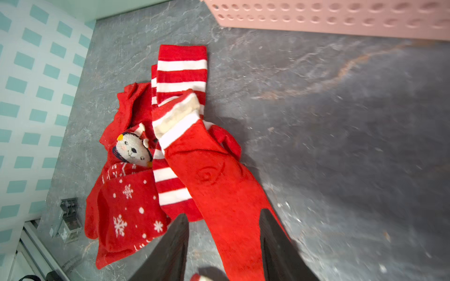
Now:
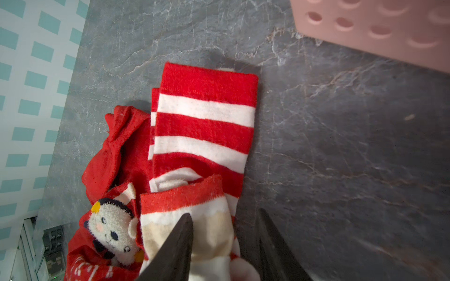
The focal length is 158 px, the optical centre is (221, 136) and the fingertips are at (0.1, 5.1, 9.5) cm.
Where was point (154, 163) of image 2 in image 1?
[157, 99]
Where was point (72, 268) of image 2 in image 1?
[109, 168]
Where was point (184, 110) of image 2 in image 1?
[171, 68]
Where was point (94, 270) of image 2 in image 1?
[124, 164]
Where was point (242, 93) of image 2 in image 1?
[200, 55]
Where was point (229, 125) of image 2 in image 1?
[195, 70]
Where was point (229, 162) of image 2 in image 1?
[197, 88]
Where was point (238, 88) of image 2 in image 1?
[197, 53]
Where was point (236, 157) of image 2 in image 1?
[200, 84]
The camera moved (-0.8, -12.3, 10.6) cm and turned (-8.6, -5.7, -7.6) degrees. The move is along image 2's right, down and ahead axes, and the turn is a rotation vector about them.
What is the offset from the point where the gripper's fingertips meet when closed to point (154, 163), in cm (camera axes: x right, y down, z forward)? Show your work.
Match in image 1: (157, 99)
Lens distortion: small
With the camera's turn undone = (157, 99) rotated by (8.6, 5.7, 7.6) degrees = (179, 67)
Disparity in y = 67 − 163 = -96 px
Pixels from centre = 67 − 136 = -69 px
Depth = (focal length × move down − pixels from centre × move ahead) ÷ disparity = (158 × (-12.3) − (-69) × 10.6) ÷ (-96) = (-1943.4 − (-731.4)) ÷ (-96) = -1212 ÷ (-96) = 12.6 cm
Right of the camera ≈ -5.3 cm
Down from the camera ≈ 2.0 cm
From the fingertips = (right, down, depth) − fingertips = (-5.3, 2.0, 12.6) − (0.1, 5.1, 9.5) = (-5.4, -3.1, 3.1) cm
Would the fingertips close on that exact spot? no
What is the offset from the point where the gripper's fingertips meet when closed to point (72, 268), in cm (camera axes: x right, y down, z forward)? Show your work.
Match in image 1: (109, 168)
Lens distortion: small
With the camera's turn undone = (109, 168) rotated by (8.6, 5.7, 7.6) degrees = (131, 130)
Disparity in y = 130 − 268 = -138 px
Pixels from centre = 130 − 136 = -6 px
Depth = (focal length × move down − pixels from centre × move ahead) ÷ disparity = (158 × (-12.3) − (-6) × 10.6) ÷ (-138) = (-1943.4 − (-63.6)) ÷ (-138) = -1879.8 ÷ (-138) = 13.6 cm
Right of the camera ≈ -12.9 cm
Down from the camera ≈ 10.7 cm
From the fingertips = (right, down, depth) − fingertips = (-12.9, 10.7, 13.6) − (0.1, 5.1, 9.5) = (-13.0, 5.6, 4.1) cm
Would the fingertips close on that exact spot? no
